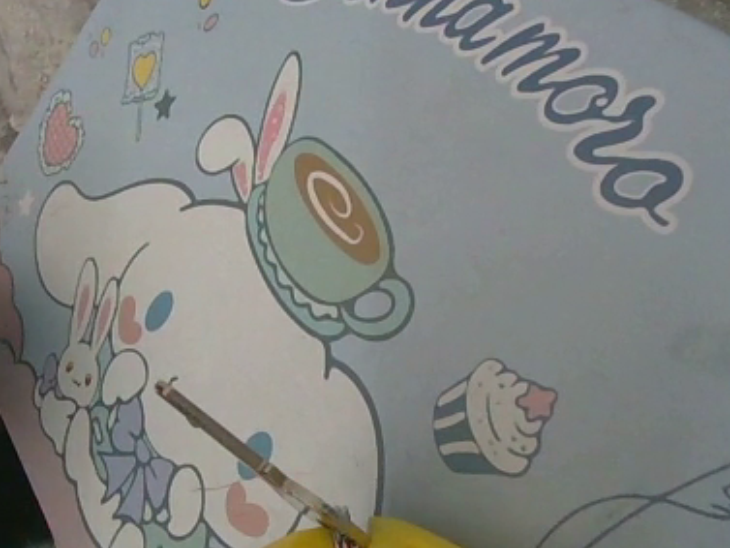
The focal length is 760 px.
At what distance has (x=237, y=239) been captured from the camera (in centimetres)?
12.4

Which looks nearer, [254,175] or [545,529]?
[545,529]

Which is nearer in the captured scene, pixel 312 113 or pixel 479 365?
pixel 479 365

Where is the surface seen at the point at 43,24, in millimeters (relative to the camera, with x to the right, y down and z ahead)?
(-144, -111, 333)

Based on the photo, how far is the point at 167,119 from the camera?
14.1cm

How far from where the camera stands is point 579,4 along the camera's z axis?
0.100 m

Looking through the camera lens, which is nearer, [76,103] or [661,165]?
[661,165]

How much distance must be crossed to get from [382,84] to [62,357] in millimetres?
83

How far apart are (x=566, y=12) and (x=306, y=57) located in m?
0.042

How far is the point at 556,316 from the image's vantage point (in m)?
0.091

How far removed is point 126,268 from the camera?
0.455ft

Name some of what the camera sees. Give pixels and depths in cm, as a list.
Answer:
- key (246, 452): 11.2 cm
- tin (535, 262): 9.4 cm

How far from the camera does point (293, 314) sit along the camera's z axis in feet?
0.372

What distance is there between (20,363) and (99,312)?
28 mm

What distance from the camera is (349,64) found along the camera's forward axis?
117mm

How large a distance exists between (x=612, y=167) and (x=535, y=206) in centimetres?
1.0

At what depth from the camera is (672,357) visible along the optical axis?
83 millimetres

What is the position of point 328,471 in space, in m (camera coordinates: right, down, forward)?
(-0.005, 0.027, 0.104)
